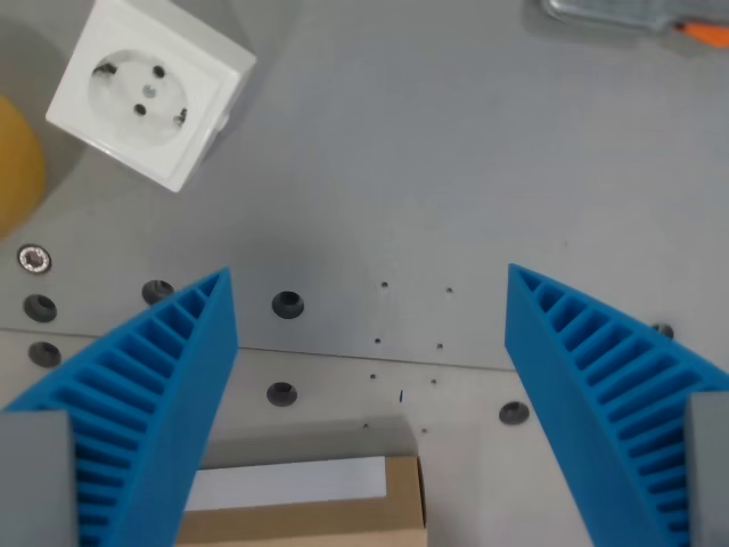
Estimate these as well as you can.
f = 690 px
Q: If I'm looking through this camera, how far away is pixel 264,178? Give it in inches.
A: roughly 13.8 inches
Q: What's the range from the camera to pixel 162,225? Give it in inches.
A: roughly 14.2 inches
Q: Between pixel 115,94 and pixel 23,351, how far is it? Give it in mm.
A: roughly 178 millimetres
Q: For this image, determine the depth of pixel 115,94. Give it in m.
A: roughly 0.295 metres
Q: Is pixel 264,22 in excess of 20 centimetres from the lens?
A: yes
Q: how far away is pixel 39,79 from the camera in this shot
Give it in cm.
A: roughly 32.7 centimetres
